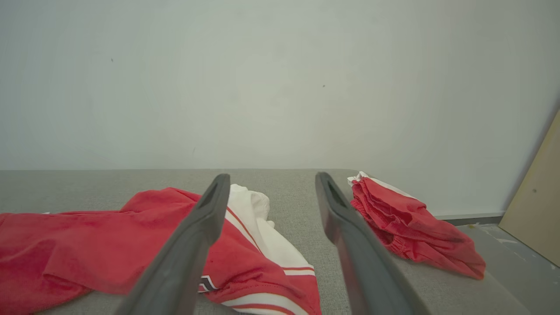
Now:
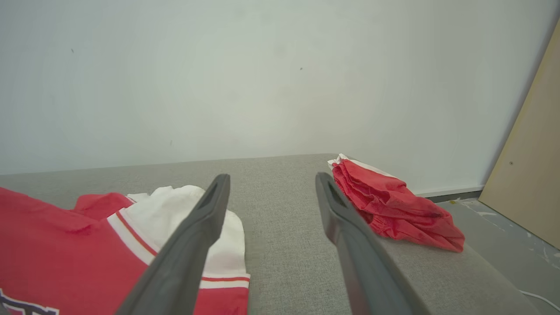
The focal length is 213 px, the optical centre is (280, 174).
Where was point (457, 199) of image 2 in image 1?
[476, 224]
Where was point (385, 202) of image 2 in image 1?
[406, 223]
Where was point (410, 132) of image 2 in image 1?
[429, 153]
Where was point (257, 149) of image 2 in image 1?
[275, 161]
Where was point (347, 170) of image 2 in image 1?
[368, 188]
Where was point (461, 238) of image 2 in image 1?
[482, 265]
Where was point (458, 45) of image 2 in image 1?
[482, 69]
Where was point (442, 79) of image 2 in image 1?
[464, 102]
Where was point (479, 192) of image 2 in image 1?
[499, 218]
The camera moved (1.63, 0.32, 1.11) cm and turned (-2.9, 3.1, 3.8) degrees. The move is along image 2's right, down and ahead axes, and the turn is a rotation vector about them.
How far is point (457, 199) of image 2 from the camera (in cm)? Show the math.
Same point in image 1: (476, 224)
Lens distortion: too large to triangulate
Estimated depth ≈ 90.7 cm
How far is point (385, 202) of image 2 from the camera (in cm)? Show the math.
Same point in image 1: (406, 223)
Lens distortion: small
Without the rotation = (406, 223) rotated by (2.9, -3.1, -3.8) degrees = (392, 203)
Shift in x = 392 − 385 = 7 px, too small to triangulate
Estimated depth ≈ 26.6 cm
